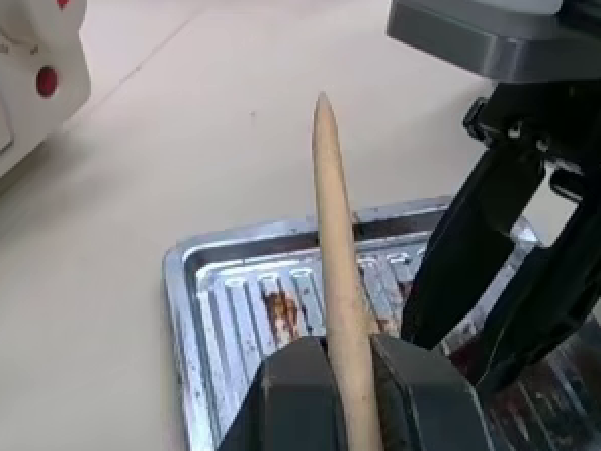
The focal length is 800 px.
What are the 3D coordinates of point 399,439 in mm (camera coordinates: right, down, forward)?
(9, 20, 72)

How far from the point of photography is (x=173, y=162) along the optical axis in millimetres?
362

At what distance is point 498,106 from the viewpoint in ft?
0.742

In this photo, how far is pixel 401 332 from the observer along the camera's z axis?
9.89 inches

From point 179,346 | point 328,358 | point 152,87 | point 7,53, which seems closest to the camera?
point 328,358

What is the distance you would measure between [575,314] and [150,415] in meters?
0.133

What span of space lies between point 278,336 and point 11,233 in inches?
5.11

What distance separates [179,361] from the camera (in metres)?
0.257

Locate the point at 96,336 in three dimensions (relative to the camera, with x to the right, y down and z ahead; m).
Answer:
(-0.073, 0.040, 0.279)

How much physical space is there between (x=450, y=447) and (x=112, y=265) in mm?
255

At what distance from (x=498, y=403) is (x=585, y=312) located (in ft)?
0.131

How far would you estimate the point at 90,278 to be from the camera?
0.304 metres

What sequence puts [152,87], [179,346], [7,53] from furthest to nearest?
1. [152,87]
2. [7,53]
3. [179,346]

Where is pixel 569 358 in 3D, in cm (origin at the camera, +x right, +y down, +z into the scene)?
(8.5, 4.2, 24.9)

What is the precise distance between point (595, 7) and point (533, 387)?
12.4 cm

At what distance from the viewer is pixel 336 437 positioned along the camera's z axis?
0.231ft

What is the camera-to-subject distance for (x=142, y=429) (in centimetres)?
24.5

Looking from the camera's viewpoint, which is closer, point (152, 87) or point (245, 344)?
point (245, 344)

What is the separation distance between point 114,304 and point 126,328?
0.049 ft

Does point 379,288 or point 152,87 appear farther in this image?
point 152,87

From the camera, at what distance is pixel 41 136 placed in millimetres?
331

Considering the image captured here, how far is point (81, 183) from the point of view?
0.352 m
